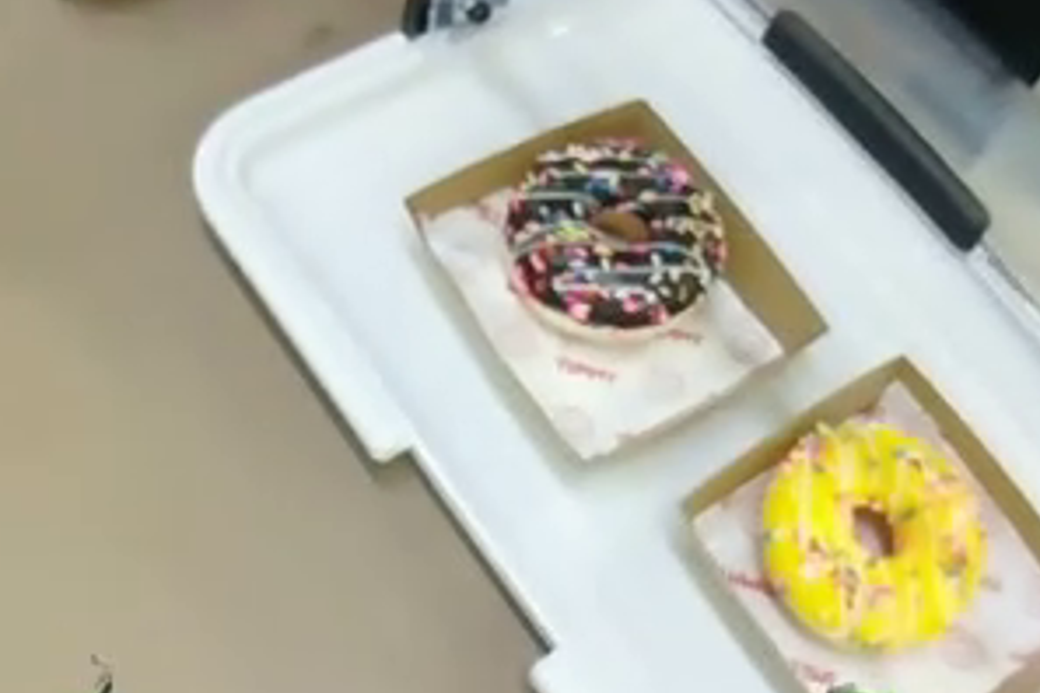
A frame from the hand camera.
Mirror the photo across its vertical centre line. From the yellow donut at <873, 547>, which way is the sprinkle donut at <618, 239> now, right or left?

Right.

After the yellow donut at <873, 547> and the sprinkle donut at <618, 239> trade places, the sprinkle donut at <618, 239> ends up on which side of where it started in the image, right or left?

Right.

